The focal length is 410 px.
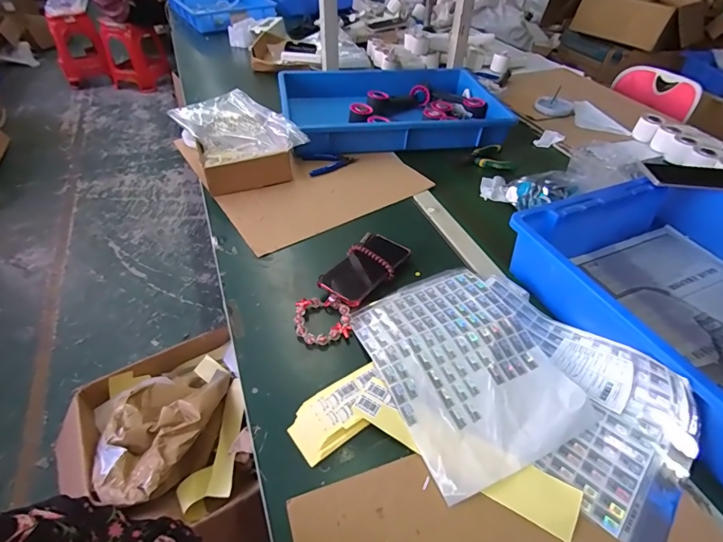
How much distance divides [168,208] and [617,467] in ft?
7.242

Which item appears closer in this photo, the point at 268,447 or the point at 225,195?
the point at 268,447

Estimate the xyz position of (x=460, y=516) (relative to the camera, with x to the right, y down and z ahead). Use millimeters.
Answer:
(104, 256, 424)

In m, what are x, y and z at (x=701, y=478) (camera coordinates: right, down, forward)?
(0.384, 0.235, 0.460)

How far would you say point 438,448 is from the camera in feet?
1.528

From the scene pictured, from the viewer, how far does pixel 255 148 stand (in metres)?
0.887

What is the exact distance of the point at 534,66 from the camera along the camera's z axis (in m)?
1.463

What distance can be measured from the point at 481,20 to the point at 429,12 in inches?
24.60

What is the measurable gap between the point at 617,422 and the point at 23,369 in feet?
5.826

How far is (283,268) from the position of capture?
70.2 cm

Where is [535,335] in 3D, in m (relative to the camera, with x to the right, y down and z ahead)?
(0.251, 0.094, 0.588)

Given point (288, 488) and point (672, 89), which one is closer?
point (288, 488)

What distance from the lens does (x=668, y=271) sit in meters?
0.707

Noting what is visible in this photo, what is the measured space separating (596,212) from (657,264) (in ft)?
0.516

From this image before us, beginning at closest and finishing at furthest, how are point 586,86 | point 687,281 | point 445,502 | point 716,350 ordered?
point 445,502
point 716,350
point 687,281
point 586,86

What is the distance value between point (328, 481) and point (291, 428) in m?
0.075

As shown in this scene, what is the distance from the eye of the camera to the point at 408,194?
2.816 ft

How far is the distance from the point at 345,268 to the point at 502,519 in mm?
390

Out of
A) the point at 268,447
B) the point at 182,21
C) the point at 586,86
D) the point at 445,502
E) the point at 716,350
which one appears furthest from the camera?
the point at 182,21

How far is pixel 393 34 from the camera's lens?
5.457 feet

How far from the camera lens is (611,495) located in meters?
0.441

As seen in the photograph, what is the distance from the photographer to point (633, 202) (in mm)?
709

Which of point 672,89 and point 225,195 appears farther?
point 672,89
